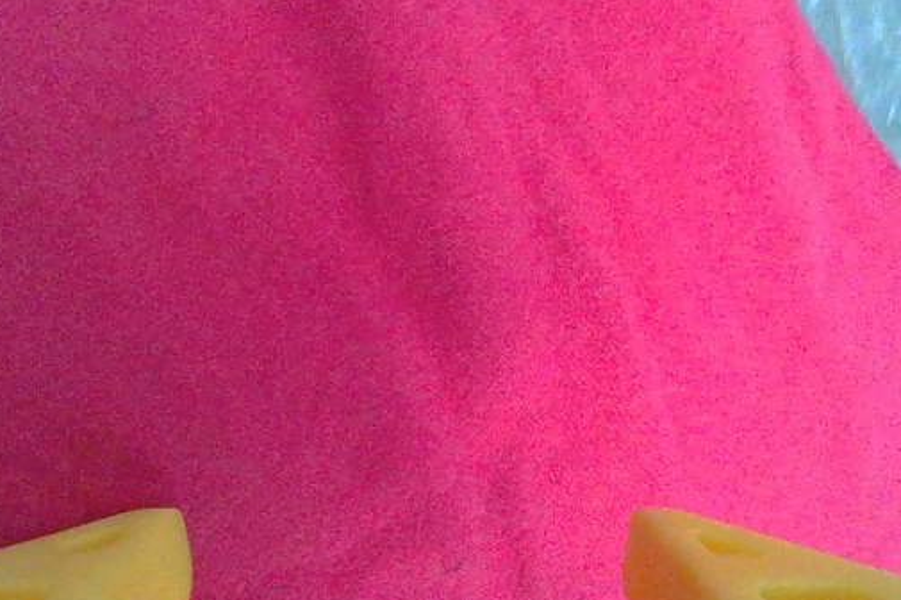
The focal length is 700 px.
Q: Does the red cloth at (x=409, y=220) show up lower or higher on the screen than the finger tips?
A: higher
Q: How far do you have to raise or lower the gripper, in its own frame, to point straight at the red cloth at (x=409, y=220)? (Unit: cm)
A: up: 3.5 centimetres
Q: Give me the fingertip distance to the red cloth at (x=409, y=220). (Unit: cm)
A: approx. 4.6 centimetres
